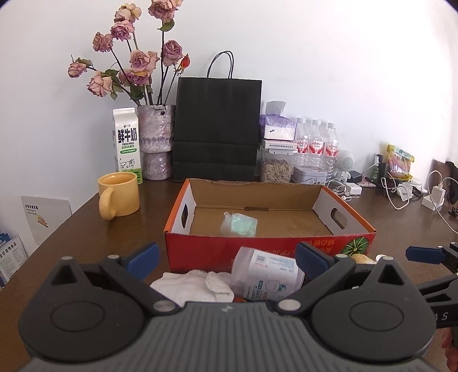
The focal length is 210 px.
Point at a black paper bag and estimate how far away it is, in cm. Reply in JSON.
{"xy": [217, 114], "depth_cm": 59.8}
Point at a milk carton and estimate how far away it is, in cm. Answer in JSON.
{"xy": [126, 144], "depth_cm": 55.8}
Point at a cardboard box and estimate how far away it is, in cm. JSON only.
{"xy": [291, 213], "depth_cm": 49.0}
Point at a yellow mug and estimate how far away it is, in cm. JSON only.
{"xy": [118, 189], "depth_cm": 40.4}
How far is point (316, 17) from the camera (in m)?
0.556
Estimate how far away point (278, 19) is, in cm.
56.8
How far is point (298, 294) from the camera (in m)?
0.065
